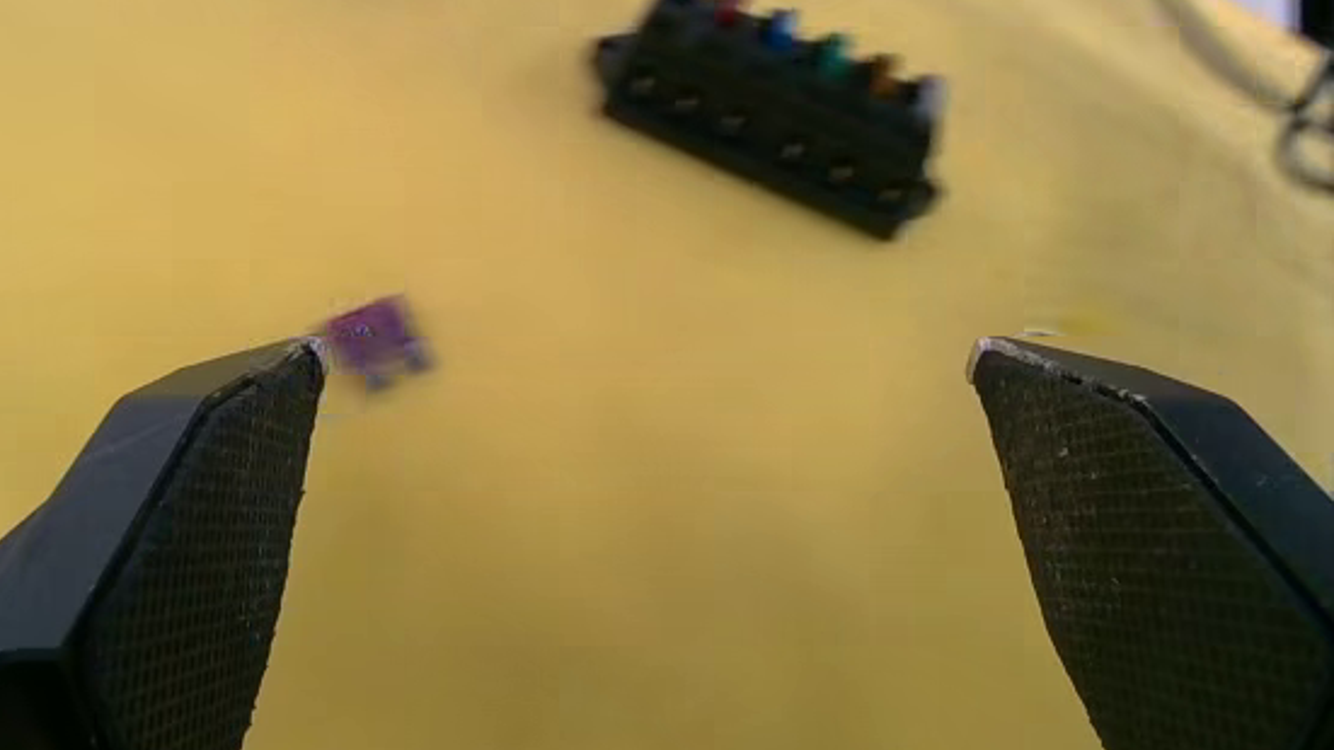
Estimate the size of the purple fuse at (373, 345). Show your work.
Real size: about 1.7 cm
Endpoints: (340, 359), (412, 330)
Size in the image = sqrt((412 - 340)^2 + (359 - 330)^2) = 78 px
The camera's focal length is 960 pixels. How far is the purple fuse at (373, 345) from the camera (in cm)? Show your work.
Depth = focal length * real size / size in the image = 960 * 1.7 / 78 = 20.9 cm
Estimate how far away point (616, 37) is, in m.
0.298
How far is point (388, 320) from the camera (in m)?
0.216
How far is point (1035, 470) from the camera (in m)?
0.091
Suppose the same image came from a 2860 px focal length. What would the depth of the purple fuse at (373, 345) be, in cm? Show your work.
Depth = focal length * real size / size in the image = 2860 * 1.7 / 78 = 62.3 cm
